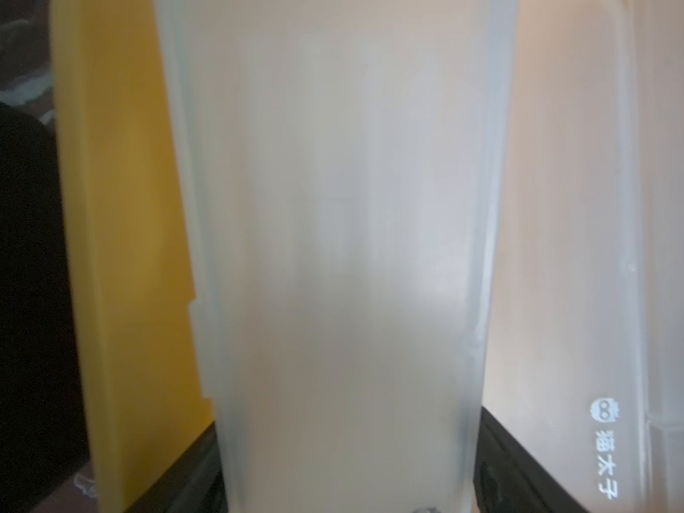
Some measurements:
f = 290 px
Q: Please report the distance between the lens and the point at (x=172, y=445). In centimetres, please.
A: 9.1 cm
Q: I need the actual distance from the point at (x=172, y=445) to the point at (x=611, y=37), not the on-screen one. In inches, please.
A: 8.2 in
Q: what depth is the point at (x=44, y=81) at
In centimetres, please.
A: 15.0 cm
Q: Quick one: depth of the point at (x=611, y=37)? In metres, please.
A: 0.108 m
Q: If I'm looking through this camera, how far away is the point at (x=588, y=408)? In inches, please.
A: 4.5 in
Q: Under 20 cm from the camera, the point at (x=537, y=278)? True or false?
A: true
